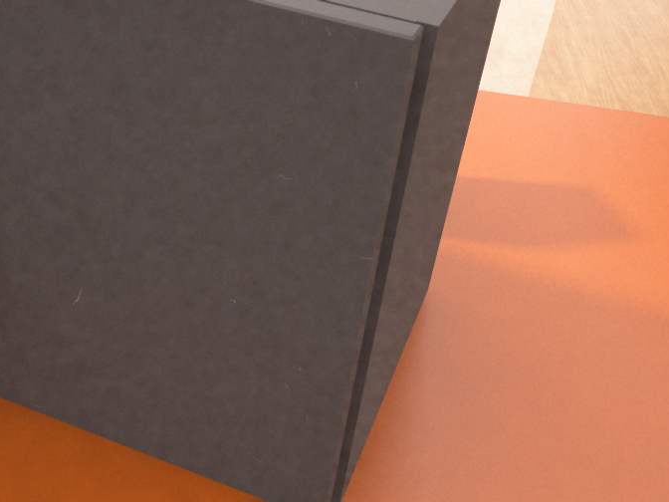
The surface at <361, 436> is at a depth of 468 mm.
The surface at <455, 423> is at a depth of 526 mm.
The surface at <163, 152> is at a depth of 342 mm.
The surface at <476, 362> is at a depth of 575 mm.
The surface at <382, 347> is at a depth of 431 mm.
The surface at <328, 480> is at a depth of 429 mm.
